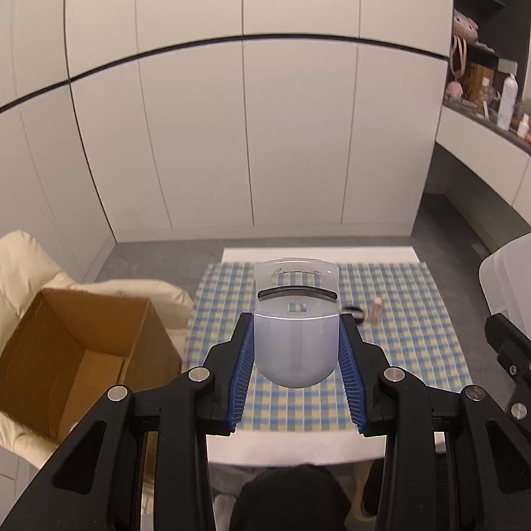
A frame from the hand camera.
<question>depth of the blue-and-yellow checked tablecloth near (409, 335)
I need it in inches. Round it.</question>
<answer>22</answer>
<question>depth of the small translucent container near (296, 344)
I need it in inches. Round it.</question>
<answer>4</answer>
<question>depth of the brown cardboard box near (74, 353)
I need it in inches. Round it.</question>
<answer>19</answer>
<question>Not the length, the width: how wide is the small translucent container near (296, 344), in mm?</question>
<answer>35</answer>
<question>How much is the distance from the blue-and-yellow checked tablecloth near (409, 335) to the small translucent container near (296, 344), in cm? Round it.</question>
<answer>53</answer>
